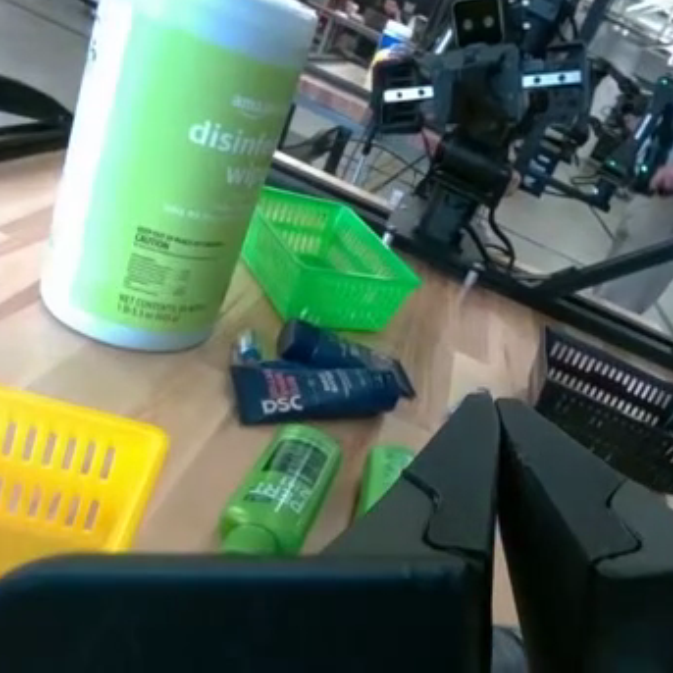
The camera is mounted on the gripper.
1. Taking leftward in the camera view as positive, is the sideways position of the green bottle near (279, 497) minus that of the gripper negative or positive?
positive
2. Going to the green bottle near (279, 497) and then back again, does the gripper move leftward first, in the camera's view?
yes
